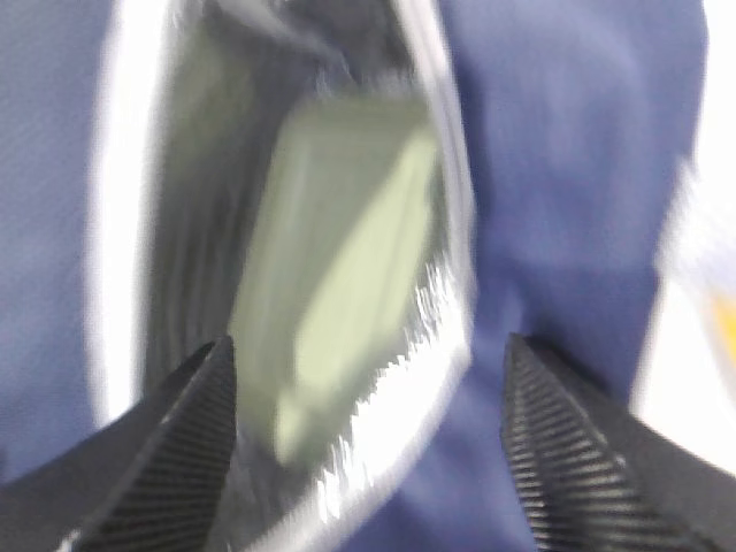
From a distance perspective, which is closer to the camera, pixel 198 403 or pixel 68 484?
pixel 68 484

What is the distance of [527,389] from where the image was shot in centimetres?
10.2

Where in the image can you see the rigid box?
(345, 266)

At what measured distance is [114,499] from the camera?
6.6 cm

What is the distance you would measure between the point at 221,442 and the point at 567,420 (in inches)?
2.48

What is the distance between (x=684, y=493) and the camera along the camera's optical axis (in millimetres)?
66

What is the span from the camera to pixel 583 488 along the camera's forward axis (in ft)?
0.263

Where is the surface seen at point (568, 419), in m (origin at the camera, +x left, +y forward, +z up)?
(-0.030, 0.087, -0.025)

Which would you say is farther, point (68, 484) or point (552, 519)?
point (552, 519)

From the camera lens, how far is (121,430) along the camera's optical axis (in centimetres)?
8.2

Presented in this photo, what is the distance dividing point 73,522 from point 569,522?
68mm

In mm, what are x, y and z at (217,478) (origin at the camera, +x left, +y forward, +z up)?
(29, 107, -42)

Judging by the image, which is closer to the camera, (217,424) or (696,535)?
(696,535)

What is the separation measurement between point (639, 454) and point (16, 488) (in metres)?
0.079

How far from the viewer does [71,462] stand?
74 millimetres

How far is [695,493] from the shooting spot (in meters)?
0.066

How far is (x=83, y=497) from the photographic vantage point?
66mm

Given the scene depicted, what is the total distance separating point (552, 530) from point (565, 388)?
0.023m
